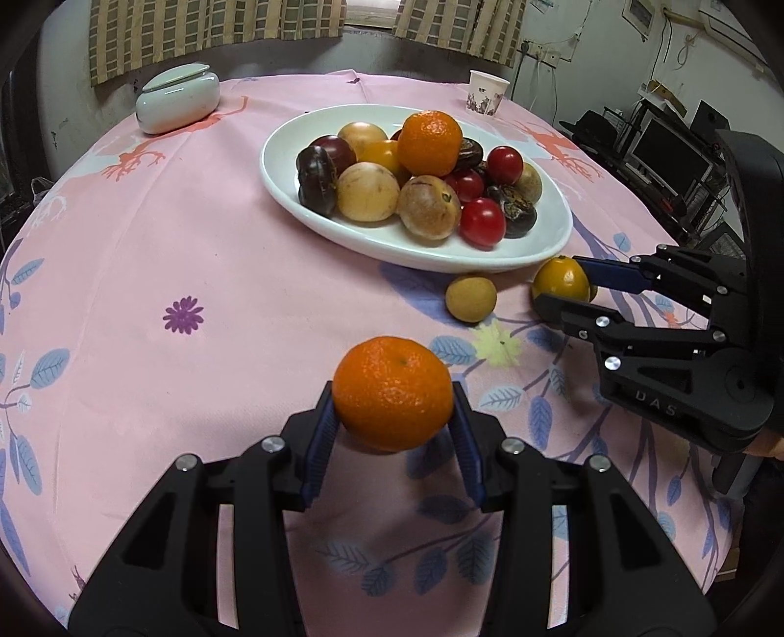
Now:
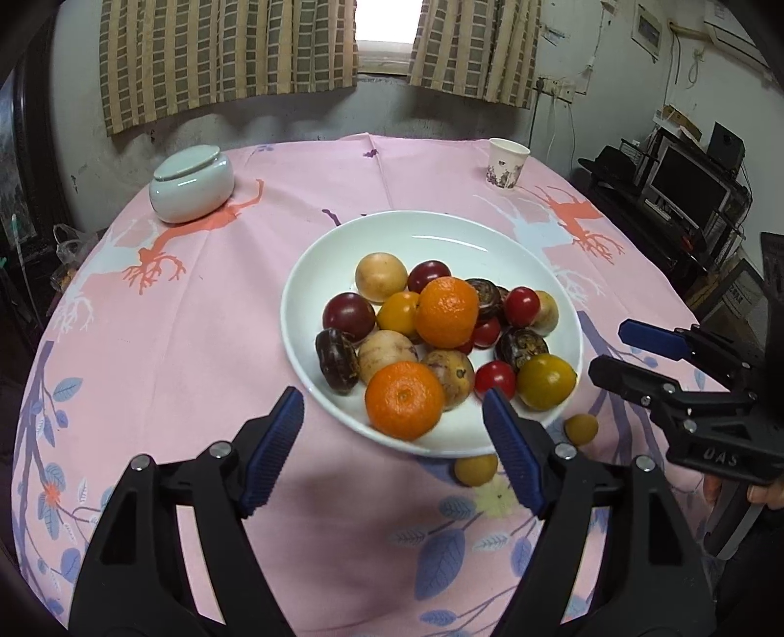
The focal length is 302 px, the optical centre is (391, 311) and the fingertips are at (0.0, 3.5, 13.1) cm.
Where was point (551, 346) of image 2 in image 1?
[537, 212]
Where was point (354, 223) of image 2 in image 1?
[337, 108]
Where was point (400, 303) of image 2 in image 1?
[382, 147]
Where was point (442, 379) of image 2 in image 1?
[427, 195]
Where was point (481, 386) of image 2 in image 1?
[469, 222]
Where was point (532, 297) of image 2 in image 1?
[515, 154]
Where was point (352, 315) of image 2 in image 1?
[333, 153]
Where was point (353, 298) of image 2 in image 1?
[335, 139]
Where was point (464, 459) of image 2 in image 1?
[457, 277]
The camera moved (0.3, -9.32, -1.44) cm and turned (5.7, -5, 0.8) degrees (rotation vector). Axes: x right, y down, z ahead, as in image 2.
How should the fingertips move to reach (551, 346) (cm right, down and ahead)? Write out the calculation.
Match in image 1: (537, 212)
Lens distortion: too large to triangulate
Depth by eye ≈ 24.1 cm
Right of the camera ≈ 14.3 cm
Down from the camera ≈ 3.1 cm
From the fingertips = (right, down, depth) − fingertips = (14.3, 3.1, 24.1) − (0.0, 3.5, 13.1) = (14.3, -0.4, 11.0) cm
Would closing now pinch that exact spot? no
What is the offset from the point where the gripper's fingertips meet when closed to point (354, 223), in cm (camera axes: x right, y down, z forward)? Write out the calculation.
Match in image 1: (337, 108)
Lens distortion: too large to triangulate
Depth by eye ≈ 29.4 cm
Right of the camera ≈ -3.8 cm
Down from the camera ≈ -8.9 cm
From the fingertips = (right, down, depth) − fingertips = (-3.8, -8.9, 29.4) − (0.0, 3.5, 13.1) = (-3.8, -12.4, 16.3) cm
Would closing now pinch that exact spot? no
